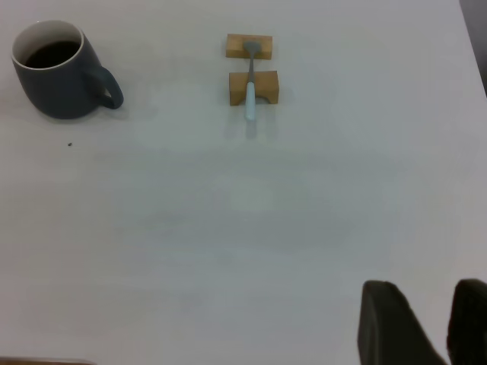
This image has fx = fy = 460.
[INFO] width across the cup at (57, 84): 10 centimetres
[INFO] spatial distance the spoon at (250, 95) to the cup at (57, 84): 22 centimetres
[INFO] the spoon at (250, 95) range from camera: 56 centimetres
[INFO] depth of the cup at (57, 84): 52 centimetres
